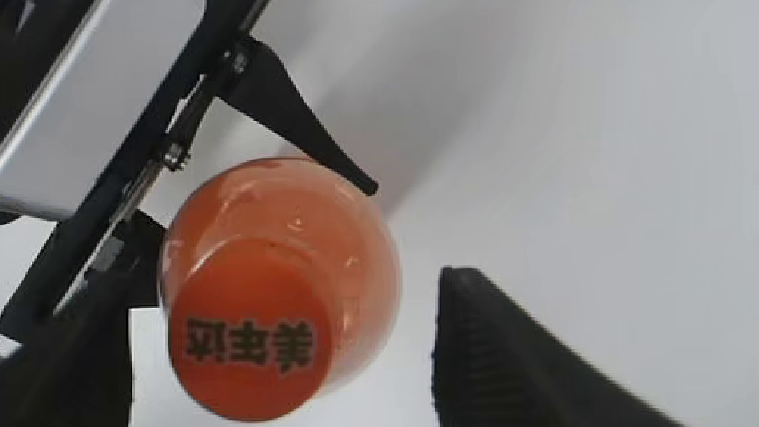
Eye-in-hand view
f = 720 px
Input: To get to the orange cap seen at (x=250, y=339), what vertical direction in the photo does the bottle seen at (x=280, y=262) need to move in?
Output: down
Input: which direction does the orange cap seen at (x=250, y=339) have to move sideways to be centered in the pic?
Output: right
